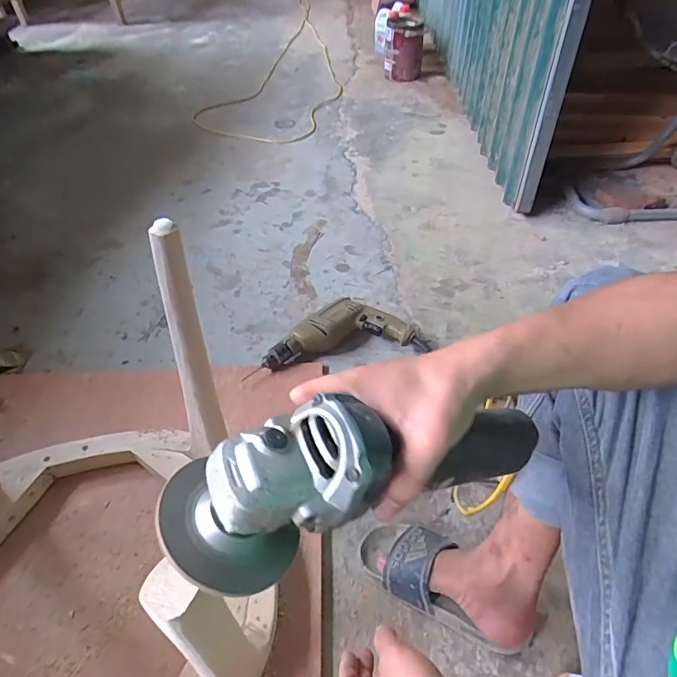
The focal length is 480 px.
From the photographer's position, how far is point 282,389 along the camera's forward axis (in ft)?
3.160

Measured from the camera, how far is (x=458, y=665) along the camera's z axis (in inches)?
25.02

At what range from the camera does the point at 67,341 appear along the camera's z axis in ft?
3.630

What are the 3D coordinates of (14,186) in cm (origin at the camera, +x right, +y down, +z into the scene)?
(-110.6, -51.9, 163.2)

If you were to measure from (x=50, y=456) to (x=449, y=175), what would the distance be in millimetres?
1312

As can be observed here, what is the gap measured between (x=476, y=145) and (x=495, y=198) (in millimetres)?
384

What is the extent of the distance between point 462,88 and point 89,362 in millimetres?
1683

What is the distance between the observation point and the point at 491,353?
318 millimetres

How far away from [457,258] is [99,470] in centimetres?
94.7

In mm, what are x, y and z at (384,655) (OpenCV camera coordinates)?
(41, 282, 427)

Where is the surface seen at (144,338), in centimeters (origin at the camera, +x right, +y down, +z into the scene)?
(-44.4, -0.1, 109.7)

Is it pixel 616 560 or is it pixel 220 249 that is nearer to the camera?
pixel 616 560

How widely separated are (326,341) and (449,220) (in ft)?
1.997

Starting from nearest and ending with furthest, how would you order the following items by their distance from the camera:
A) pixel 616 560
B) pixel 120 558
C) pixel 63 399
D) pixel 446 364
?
pixel 446 364 → pixel 616 560 → pixel 120 558 → pixel 63 399

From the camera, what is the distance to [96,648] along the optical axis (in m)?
0.644

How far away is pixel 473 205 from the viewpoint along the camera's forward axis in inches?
55.35

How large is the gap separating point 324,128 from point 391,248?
3.079ft

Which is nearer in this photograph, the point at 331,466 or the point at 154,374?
the point at 331,466

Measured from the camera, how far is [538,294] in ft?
3.654

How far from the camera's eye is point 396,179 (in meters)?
1.541

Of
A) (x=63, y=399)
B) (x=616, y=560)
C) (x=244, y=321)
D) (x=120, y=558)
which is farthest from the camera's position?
(x=244, y=321)

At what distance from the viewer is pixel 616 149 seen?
1.391 m
